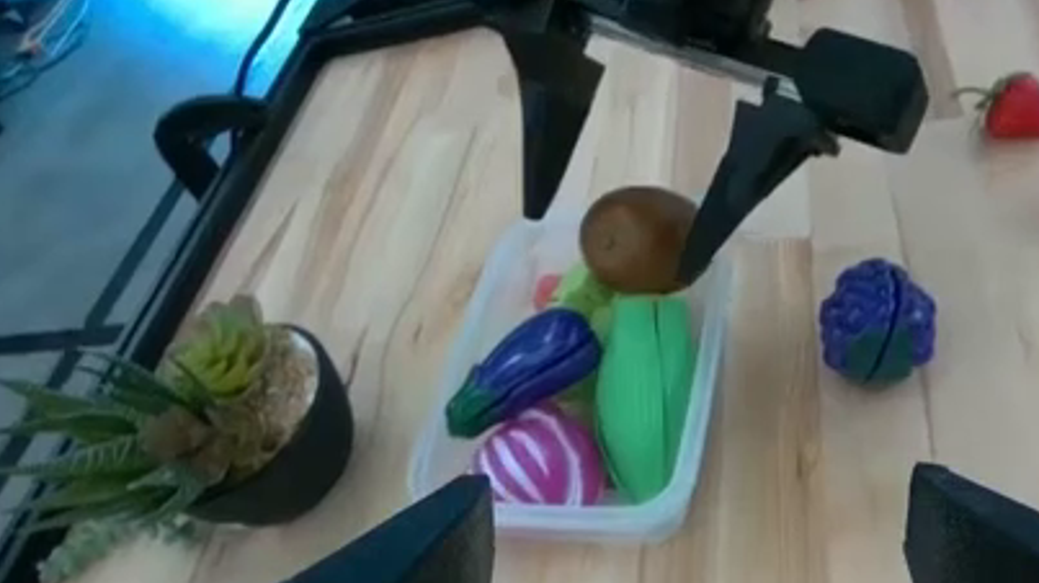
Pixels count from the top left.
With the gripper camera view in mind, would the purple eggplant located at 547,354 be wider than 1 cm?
yep
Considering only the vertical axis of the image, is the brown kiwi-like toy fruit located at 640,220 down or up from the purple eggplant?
up
